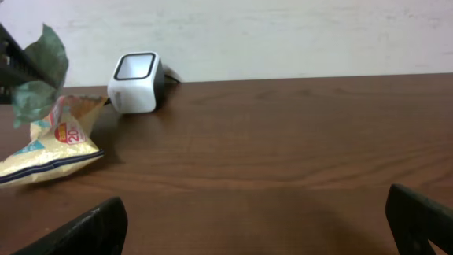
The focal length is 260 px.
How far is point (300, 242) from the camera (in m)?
0.253
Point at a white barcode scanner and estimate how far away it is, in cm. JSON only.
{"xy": [135, 90], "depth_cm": 47.0}
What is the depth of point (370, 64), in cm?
58.4
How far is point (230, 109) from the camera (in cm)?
49.2
